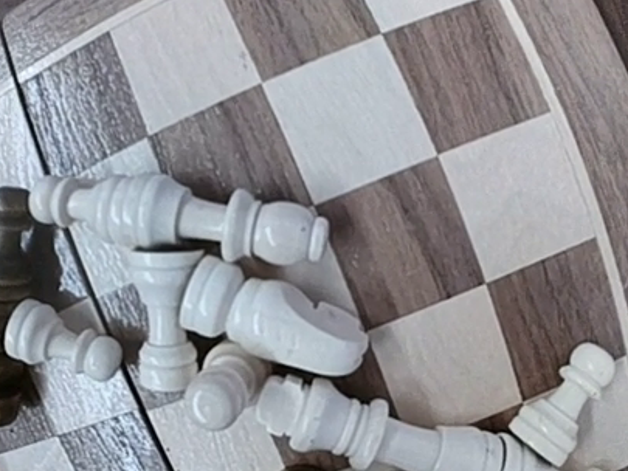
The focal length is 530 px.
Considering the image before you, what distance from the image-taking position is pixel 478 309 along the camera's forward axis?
0.379ft

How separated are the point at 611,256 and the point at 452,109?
5.1cm

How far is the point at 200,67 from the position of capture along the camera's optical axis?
0.387 ft

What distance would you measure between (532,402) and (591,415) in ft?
0.057

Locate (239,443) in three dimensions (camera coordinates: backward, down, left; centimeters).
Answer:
(-12.0, 5.0, 1.8)

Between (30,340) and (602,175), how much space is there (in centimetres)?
13.9

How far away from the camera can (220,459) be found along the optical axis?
0.395 feet

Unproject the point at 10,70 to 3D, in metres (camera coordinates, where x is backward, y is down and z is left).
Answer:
(-0.121, -0.047, 0.080)

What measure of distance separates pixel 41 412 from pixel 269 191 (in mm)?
86

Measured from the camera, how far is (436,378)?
0.116m

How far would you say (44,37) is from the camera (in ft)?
0.395

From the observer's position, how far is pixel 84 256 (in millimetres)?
121

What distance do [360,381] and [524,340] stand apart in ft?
0.131

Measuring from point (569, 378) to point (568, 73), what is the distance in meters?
0.070

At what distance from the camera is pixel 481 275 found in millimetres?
115

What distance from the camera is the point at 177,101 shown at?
0.389ft

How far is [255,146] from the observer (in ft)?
0.386

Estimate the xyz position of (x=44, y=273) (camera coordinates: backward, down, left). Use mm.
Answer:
(-122, 9, 69)
